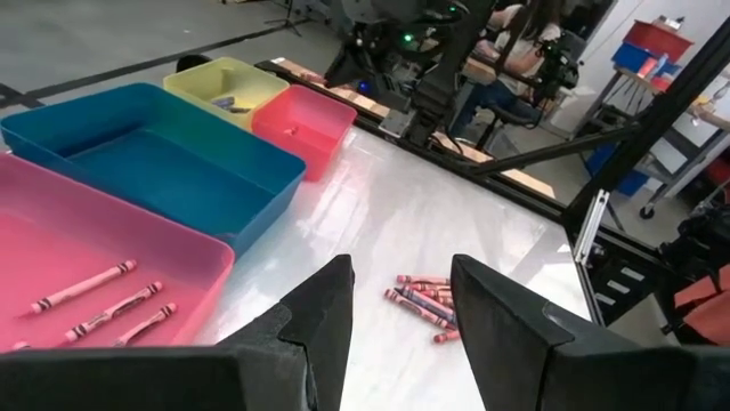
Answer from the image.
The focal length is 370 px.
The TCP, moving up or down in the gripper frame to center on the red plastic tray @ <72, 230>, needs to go 8.3 centimetres down.
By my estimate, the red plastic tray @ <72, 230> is 34.9 centimetres from the camera.
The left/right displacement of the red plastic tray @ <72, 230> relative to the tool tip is 29.4 centimetres to the left.
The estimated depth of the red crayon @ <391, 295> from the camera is 44.1 centimetres.
